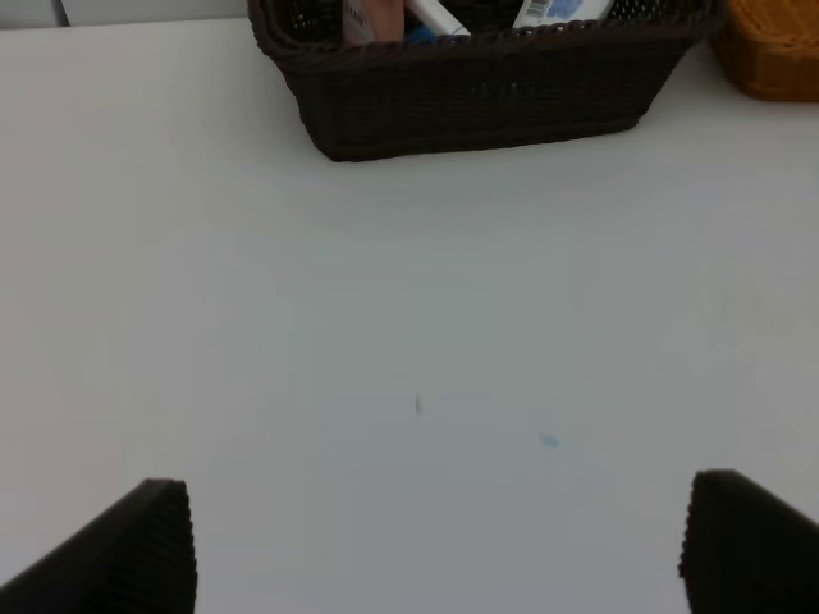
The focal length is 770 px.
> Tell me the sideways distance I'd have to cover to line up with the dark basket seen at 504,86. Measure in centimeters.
right 5.1 centimeters
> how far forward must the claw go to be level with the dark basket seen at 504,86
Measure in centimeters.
roughly 37.5 centimeters
